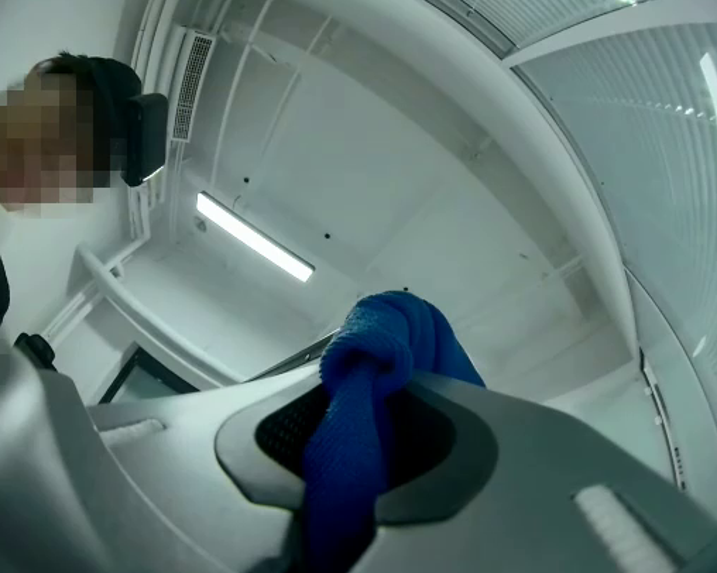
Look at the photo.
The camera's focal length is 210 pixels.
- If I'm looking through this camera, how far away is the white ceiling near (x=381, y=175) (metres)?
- 1.34 metres
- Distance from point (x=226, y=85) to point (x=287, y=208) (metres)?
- 1.09 metres
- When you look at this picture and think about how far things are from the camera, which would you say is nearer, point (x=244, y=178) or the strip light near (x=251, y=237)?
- the strip light near (x=251, y=237)
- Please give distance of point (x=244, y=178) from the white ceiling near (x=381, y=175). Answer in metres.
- 1.14 metres
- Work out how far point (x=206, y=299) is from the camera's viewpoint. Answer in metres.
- 1.83 metres
